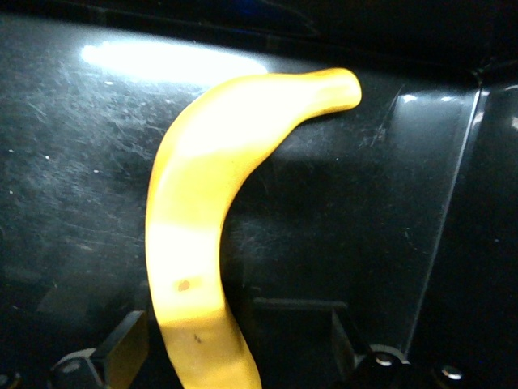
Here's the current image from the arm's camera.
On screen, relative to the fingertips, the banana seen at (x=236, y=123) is higher.
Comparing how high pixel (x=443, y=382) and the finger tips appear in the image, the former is lower.
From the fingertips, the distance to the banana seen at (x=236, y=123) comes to 4.0 in.
